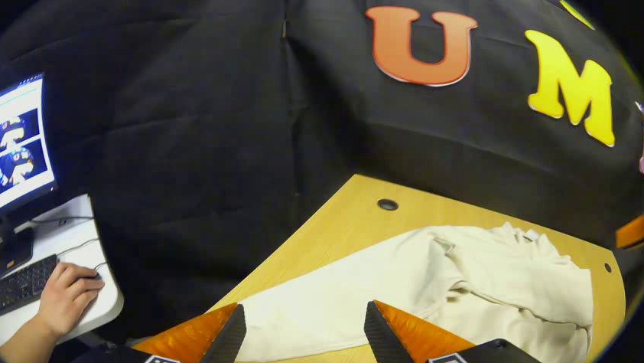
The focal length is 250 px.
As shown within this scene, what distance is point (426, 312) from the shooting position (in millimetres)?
264

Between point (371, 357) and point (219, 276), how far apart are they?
0.807 meters

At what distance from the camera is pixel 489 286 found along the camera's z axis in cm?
31.2

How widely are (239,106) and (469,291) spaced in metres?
0.772

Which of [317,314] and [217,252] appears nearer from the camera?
[317,314]

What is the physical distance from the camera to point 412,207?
1.981 feet

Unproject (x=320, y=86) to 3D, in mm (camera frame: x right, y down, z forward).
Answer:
(0, -346, 727)

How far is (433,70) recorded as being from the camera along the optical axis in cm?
55.3

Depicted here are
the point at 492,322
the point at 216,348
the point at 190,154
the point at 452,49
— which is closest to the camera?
the point at 216,348

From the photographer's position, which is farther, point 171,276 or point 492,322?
point 171,276

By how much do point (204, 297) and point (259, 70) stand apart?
100.9 cm

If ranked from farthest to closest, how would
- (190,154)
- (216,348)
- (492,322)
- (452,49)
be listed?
1. (190,154)
2. (452,49)
3. (492,322)
4. (216,348)

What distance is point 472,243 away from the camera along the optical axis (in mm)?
438

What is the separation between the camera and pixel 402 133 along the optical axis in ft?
2.173

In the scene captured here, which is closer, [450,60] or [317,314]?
[317,314]

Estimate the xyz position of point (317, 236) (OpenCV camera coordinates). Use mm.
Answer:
(-8, 119, 460)

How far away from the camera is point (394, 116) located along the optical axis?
0.657 metres

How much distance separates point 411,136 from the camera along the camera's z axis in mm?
652

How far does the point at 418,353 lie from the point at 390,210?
20.44 inches

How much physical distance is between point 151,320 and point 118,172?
755 mm

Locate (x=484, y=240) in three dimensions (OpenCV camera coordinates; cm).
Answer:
(37.4, 13.8, 45.5)

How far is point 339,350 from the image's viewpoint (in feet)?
0.751

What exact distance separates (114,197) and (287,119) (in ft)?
2.094
